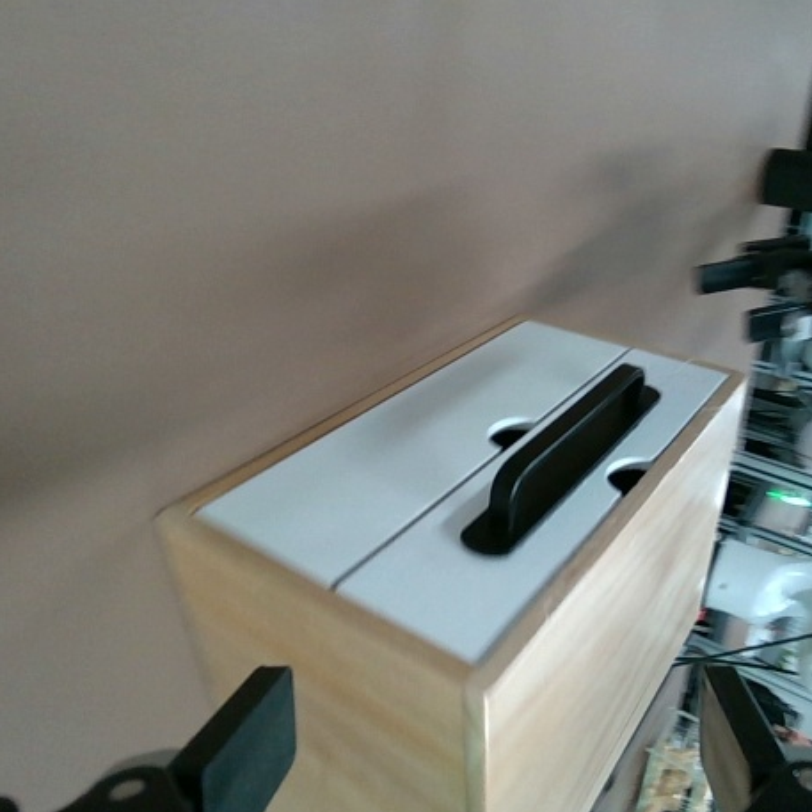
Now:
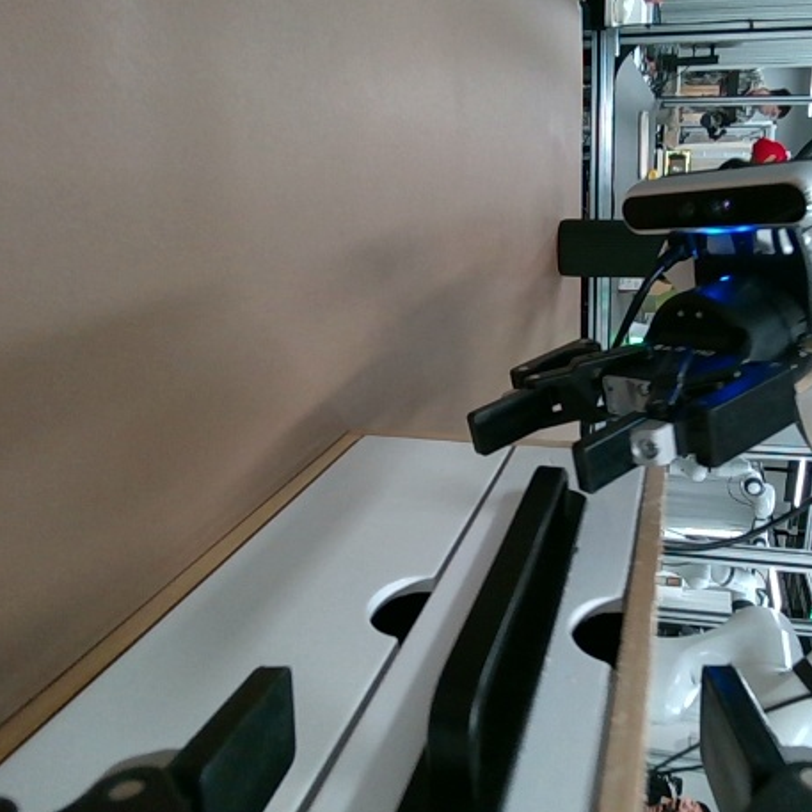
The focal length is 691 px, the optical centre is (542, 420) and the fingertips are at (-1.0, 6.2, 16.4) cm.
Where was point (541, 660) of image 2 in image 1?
[578, 481]
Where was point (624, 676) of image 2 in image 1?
[626, 501]
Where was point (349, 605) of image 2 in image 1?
[476, 425]
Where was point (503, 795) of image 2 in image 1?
[525, 534]
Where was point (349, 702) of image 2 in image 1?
[461, 473]
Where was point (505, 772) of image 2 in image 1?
[531, 525]
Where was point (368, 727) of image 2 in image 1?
[468, 488]
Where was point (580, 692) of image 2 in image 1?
[595, 502]
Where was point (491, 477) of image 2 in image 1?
[602, 367]
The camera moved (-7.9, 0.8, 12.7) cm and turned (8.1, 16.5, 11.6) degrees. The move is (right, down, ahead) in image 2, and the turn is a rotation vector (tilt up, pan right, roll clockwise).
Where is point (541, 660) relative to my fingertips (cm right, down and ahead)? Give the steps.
Same point in image 1: (578, 481)
Lens distortion: small
Corrected for the turn = (578, 481) rotated by (-8.1, -16.5, -11.6) degrees = (398, 596)
Shift in x = 398 - 541 = -143 px
Pixels from centre = 398 - 542 = -144 px
Depth = (focal length * move right - pixels from centre * move ahead) / shift = (691 * (-7.9) - (-144) * 12.7) / (-143) = (-5458.9 - (-1828.8)) / (-143) = -3630.1 / (-143) = 25.4 cm
Right of the camera = (x - centre x) * depth / focal length = (541 - 542) * 25.4 / 691 = 0.0 cm
Down from the camera = (y - centre y) * depth / focal length = (660 - 420) * 25.4 / 691 = 8.8 cm
From the fingertips = (right, down, depth) - fingertips = (0.0, 8.8, 25.4) - (-1.0, 6.2, 16.4) = (1.0, 2.6, 9.0) cm
Between the fingers? no
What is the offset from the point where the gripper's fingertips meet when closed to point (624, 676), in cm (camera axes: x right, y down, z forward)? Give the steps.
Same point in image 1: (626, 501)
Lens distortion: small
Corrected for the turn = (626, 501) rotated by (-8.1, -16.5, -11.6) degrees = (451, 604)
Shift in x = 451 - 624 = -173 px
Pixels from centre = 451 - 542 = -91 px
Depth = (focal length * move right - pixels from centre * move ahead) / shift = (691 * (-7.9) - (-91) * 12.7) / (-173) = (-5458.9 - (-1155.7)) / (-173) = -4303.2 / (-173) = 24.9 cm
Right of the camera = (x - centre x) * depth / focal length = (624 - 542) * 24.9 / 691 = 3.0 cm
Down from the camera = (y - centre y) * depth / focal length = (676 - 420) * 24.9 / 691 = 9.2 cm
From the fingertips = (right, down, depth) - fingertips = (3.0, 9.2, 24.9) - (-1.0, 6.2, 16.4) = (4.0, 3.0, 8.5) cm
Between the fingers? no
